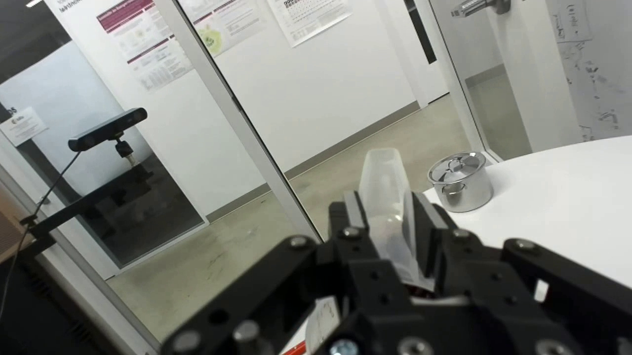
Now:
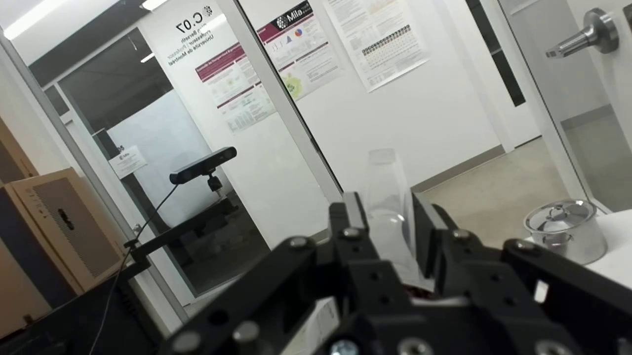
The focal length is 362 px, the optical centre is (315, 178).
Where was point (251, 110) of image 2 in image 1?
[167, 65]
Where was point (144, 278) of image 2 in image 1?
[55, 253]
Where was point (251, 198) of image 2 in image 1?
[173, 161]
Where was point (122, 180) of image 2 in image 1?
[18, 148]
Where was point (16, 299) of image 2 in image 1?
out of view
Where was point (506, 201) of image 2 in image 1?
[422, 154]
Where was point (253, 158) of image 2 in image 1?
[172, 118]
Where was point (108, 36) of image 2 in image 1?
out of view
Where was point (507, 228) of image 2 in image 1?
[417, 180]
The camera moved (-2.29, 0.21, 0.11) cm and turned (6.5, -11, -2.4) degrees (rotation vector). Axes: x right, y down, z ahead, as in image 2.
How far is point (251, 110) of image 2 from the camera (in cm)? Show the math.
In image 1: (167, 65)
Lens distortion: small
Without the rotation = (167, 65) rotated by (-6.5, 11, 2.4) degrees = (250, 109)
Disparity in x = 250 - 251 = -1 px, too small to triangulate
Depth ≈ 356.3 cm
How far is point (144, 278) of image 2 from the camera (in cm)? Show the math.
In image 1: (55, 253)
Lens distortion: small
Without the rotation = (55, 253) rotated by (-6.5, 11, 2.4) degrees = (140, 278)
Disparity in x = 140 - 144 = -4 px, too small to triangulate
Depth ≈ 254.2 cm
